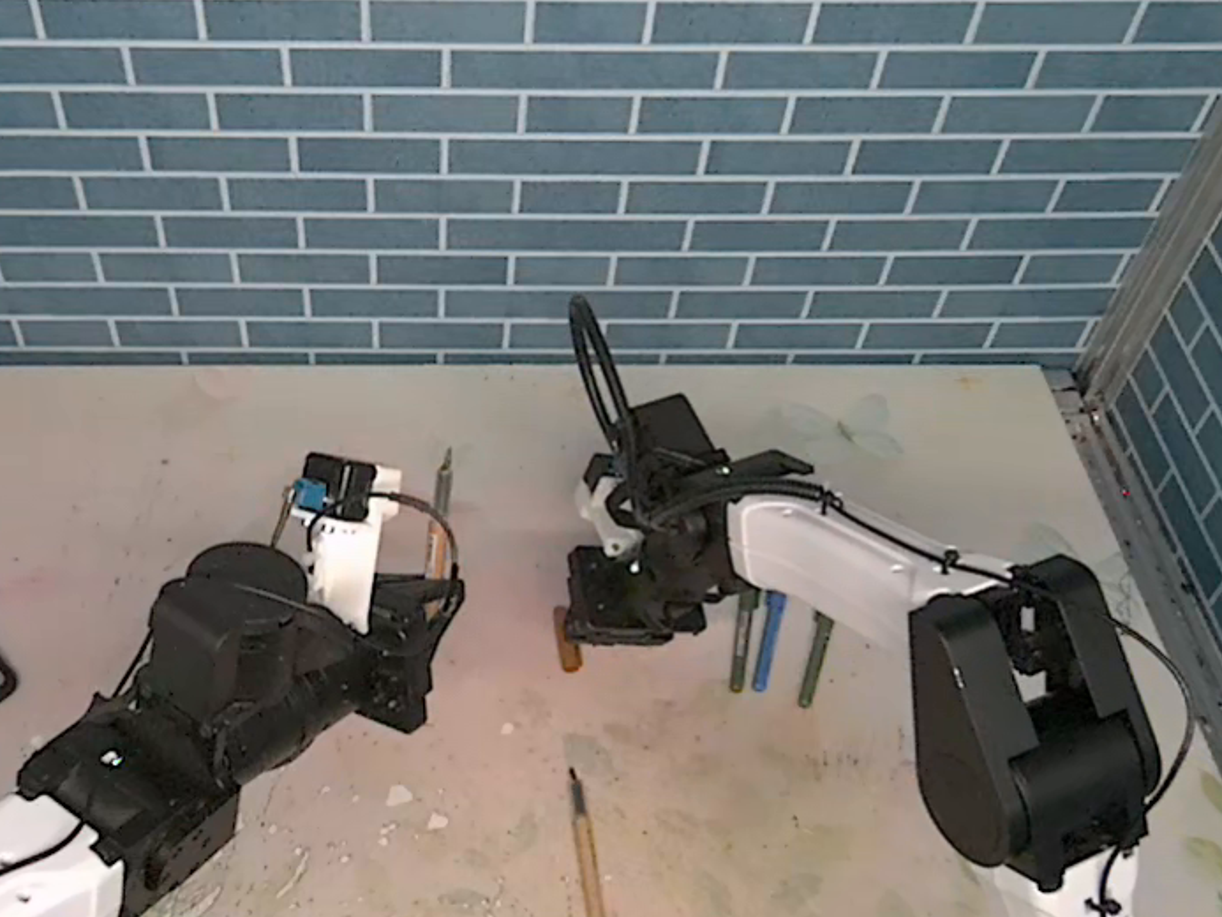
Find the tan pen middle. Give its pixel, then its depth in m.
(581, 815), 0.949 m
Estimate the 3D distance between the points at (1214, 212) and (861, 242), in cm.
28.9
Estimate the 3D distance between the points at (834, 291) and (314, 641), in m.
0.721
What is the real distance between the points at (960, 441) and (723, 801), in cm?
46.4
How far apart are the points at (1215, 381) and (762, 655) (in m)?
0.468
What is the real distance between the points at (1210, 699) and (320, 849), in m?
0.732
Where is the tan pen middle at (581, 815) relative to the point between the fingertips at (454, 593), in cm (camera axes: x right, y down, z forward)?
9.5, 17.6, 17.2
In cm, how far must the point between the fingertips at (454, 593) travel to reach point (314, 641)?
12.5
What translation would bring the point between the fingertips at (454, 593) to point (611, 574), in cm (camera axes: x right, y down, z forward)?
11.5, -0.2, 15.9
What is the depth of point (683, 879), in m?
0.926
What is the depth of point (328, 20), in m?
0.986
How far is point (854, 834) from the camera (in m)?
0.948
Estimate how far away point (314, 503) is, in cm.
66.4
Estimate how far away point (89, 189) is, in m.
1.107
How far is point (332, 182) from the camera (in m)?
1.101
